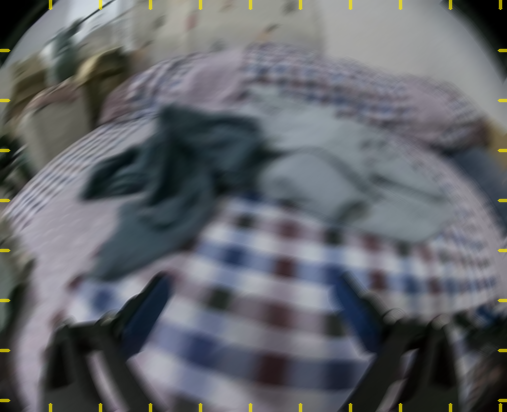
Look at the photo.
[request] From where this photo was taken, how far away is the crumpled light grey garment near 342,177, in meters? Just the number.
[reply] 0.204
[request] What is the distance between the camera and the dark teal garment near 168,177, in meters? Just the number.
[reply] 0.216
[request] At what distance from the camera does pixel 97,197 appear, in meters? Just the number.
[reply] 0.245
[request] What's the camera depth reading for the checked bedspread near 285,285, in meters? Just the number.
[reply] 0.162
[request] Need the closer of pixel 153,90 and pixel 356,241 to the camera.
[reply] pixel 356,241
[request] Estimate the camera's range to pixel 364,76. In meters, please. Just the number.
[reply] 0.471
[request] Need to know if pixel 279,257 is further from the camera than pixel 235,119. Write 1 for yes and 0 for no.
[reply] 0
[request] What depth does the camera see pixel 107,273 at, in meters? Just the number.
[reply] 0.145
